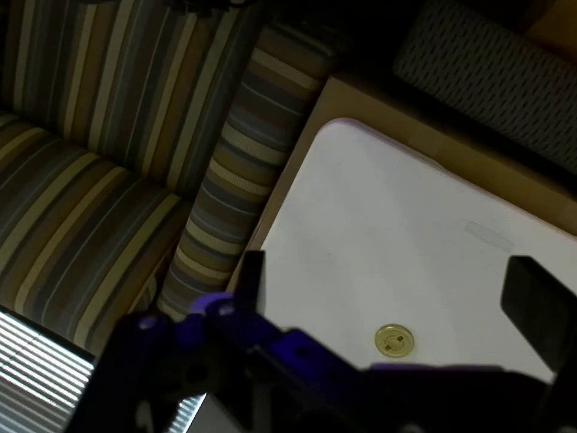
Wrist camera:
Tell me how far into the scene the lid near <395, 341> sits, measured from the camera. Roughly 76.7 centimetres
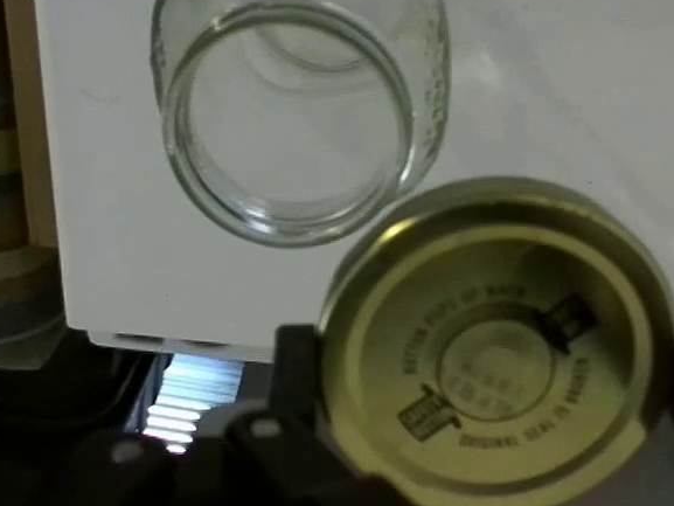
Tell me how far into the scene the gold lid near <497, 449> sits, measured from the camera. Roughly 15.7 centimetres
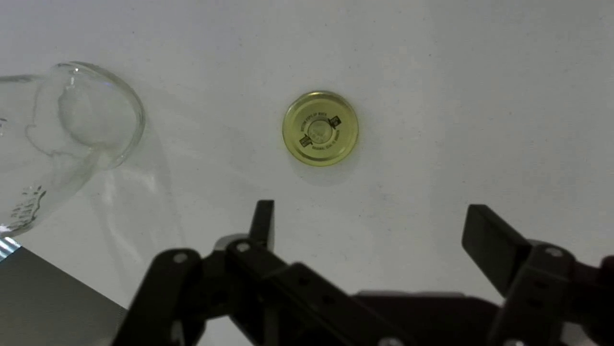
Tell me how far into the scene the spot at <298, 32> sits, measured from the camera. Roughly 27.8 centimetres
